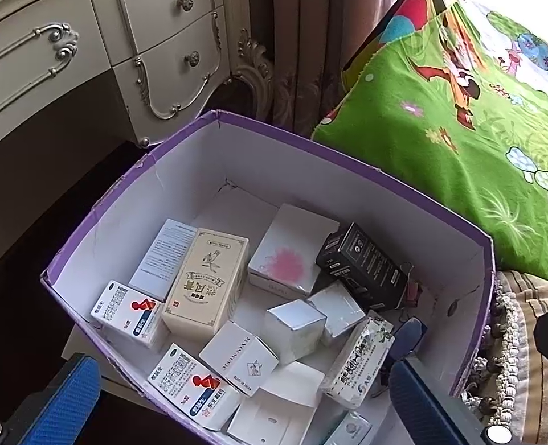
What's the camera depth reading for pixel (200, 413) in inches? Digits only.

9.3

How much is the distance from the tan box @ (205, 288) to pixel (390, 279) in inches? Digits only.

6.7

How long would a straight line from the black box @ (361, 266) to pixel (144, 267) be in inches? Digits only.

8.1

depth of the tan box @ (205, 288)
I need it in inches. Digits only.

11.6

